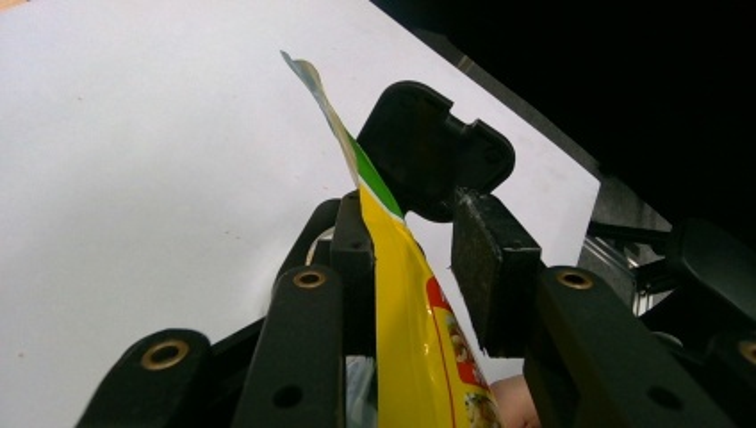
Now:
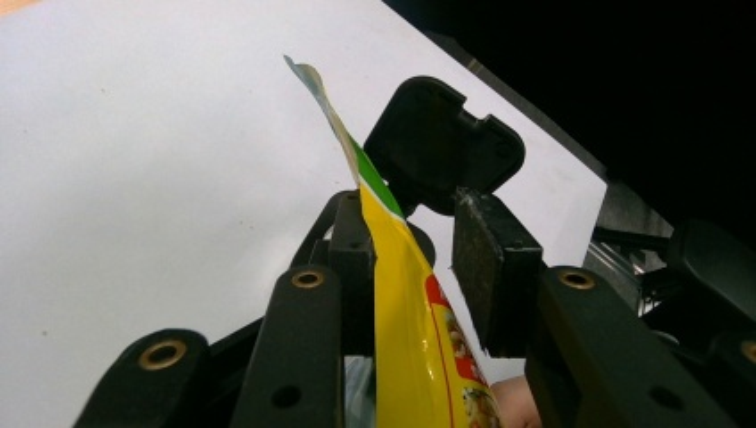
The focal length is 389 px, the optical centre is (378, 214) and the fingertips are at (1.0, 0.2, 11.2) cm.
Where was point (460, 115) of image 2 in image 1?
[448, 120]
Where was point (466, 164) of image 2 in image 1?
[455, 170]
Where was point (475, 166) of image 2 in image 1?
[464, 172]
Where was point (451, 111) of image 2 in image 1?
[438, 116]
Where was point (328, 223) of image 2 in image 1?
[322, 228]
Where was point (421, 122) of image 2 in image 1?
[407, 128]
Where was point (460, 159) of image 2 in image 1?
[449, 164]
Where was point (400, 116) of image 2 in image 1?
[385, 122]
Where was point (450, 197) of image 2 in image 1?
[439, 202]
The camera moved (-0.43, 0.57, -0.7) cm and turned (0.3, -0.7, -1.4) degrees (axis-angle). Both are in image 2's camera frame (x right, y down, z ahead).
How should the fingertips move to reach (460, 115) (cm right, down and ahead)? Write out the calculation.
In image 1: (448, 120)
Lens distortion: small
Corrected for the turn = (448, 120) rotated by (-0.3, 0.7, 1.4) degrees = (455, 124)
Disparity in y = 124 - 115 = 9 px, too small to triangulate
Depth by eye ≈ 18.7 cm
Right of the camera = (x - centre x) * depth / focal length = (460 - 378) * 18.7 / 389 = 3.9 cm
Down from the camera = (y - centre y) * depth / focal length = (115 - 214) * 18.7 / 389 = -4.8 cm
From the fingertips = (right, down, depth) - fingertips = (3.9, -4.8, 18.7) - (1.0, 0.2, 11.2) = (2.9, -5.0, 7.5) cm
Is that point where the fingertips would close? no
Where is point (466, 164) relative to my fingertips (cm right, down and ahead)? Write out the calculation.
In image 1: (455, 170)
Lens distortion: small
Corrected for the turn = (455, 170) rotated by (-0.3, 0.7, 1.4) degrees = (461, 174)
Disparity in y = 174 - 164 = 10 px
Pixels from centre = 174 - 214 = -40 px
Depth = (focal length * move down - pixels from centre * move ahead) / disparity = (389 * 0.57 - (-40) * (-0.7)) / 10 = (221.73 - 28) / 10 = 193.73 / 10 = 19.4 cm
Right of the camera = (x - centre x) * depth / focal length = (466 - 378) * 19.4 / 389 = 4.4 cm
Down from the camera = (y - centre y) * depth / focal length = (164 - 214) * 19.4 / 389 = -2.5 cm
From the fingertips = (right, down, depth) - fingertips = (4.4, -2.5, 19.4) - (1.0, 0.2, 11.2) = (3.4, -2.7, 8.2) cm
Is that point where the fingertips would close? no
